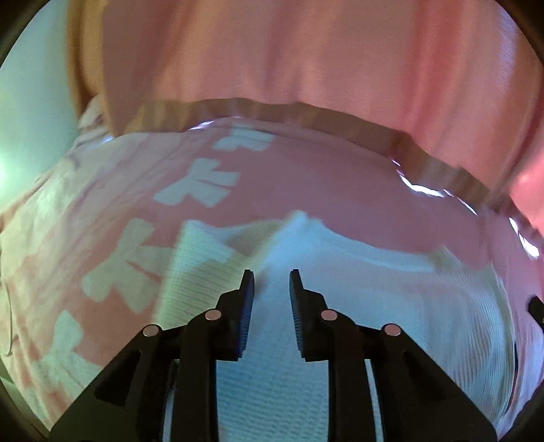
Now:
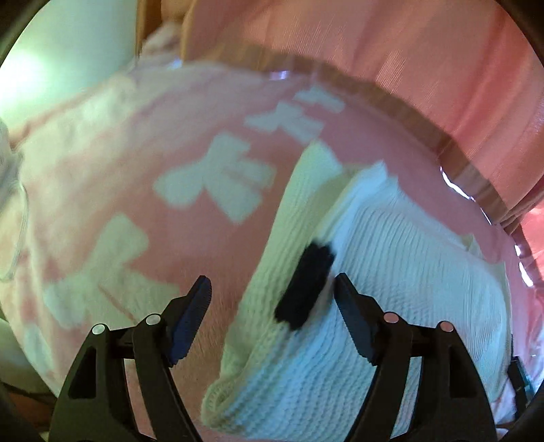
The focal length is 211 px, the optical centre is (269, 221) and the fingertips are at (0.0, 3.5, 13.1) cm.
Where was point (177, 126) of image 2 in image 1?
[100, 215]
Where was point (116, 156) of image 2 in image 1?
[57, 255]
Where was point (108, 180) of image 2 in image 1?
[54, 279]
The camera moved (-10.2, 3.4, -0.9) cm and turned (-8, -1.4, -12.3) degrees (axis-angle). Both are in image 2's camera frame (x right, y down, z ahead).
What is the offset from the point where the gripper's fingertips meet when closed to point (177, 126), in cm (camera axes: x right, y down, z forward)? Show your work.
In image 1: (100, 215)
Lens distortion: too large to triangulate
Estimated depth ≈ 22.9 cm
Right of the camera ≈ -11.7 cm
Down from the camera ≈ -12.1 cm
From the fingertips = (right, down, depth) − fingertips = (-11.7, -12.1, 22.9) − (0.0, 3.5, 13.1) = (-11.7, -15.6, 9.8) cm
Is that point where the fingertips would close? no
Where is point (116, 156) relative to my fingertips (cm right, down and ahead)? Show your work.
In image 1: (57, 255)
Lens distortion: too large to triangulate
Estimated depth ≈ 17.7 cm
Right of the camera ≈ -16.9 cm
Down from the camera ≈ -7.1 cm
From the fingertips = (right, down, depth) − fingertips = (-16.9, -7.1, 17.7) − (0.0, 3.5, 13.1) = (-16.9, -10.6, 4.6) cm
Is that point where the fingertips would close? no
